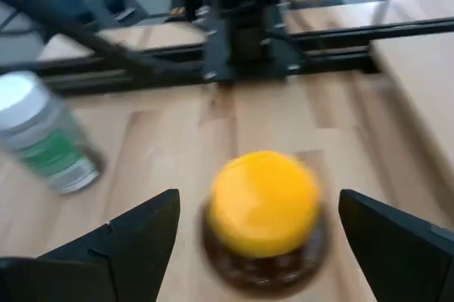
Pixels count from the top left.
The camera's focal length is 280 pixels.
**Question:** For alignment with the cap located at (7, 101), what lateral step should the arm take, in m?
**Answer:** Left: 0.190 metres.

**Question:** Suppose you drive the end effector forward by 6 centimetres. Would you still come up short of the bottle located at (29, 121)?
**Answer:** Yes.

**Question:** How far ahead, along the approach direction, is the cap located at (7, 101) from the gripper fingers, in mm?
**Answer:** Approximately 117 millimetres.

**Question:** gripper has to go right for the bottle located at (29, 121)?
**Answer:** No.

